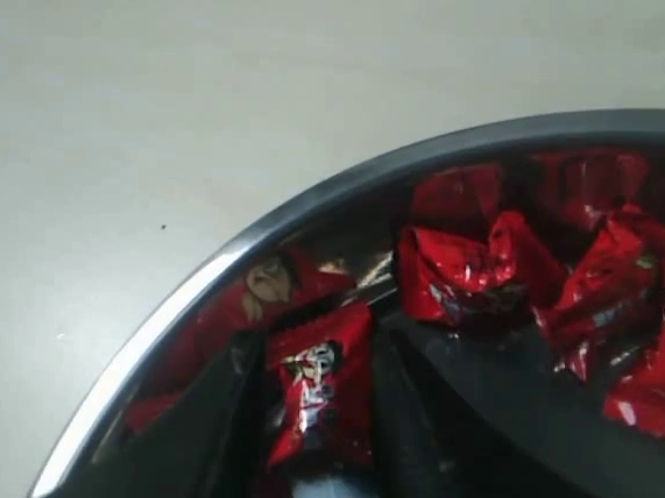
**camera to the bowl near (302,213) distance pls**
From the viewpoint of this photo, the bowl near (302,213) is 13.6 cm away.

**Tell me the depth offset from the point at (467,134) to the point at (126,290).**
Along the optical axis, the point at (126,290) is offset behind the point at (467,134) by 6.3 cm.

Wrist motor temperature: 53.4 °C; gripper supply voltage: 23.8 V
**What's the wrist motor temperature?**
53.4 °C

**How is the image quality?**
The image is somewhat soft, with a dark, blurry area at the bottom.

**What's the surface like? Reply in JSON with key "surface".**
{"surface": "pale, smooth, light-coloured"}

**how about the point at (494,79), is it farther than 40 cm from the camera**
Nope.

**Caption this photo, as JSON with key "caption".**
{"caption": "Red-wrapped candies in a shiny metal bowl, seen from a gripper camera"}

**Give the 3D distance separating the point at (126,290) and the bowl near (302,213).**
The distance of the point at (126,290) from the bowl near (302,213) is about 8.8 cm.

